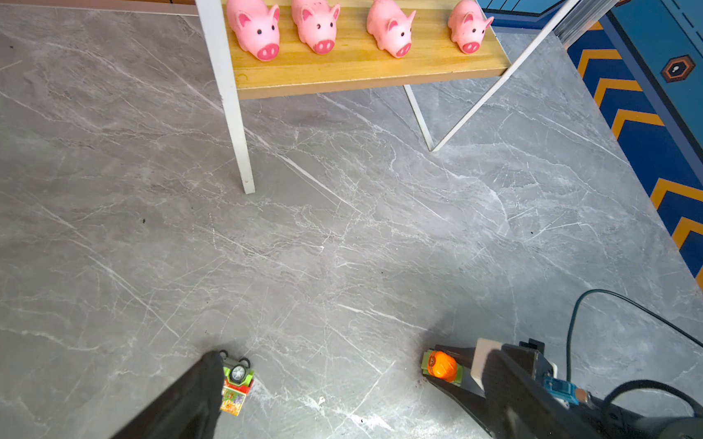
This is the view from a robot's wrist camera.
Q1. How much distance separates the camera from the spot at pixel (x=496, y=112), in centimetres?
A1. 50.5

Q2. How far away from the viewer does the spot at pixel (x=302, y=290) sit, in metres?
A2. 0.326

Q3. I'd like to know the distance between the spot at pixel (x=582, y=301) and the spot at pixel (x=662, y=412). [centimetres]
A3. 17.1

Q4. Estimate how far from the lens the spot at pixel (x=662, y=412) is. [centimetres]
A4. 40.3

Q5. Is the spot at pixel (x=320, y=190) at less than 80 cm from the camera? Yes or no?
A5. Yes.

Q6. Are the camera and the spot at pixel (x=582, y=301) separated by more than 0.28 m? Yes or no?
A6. Yes.

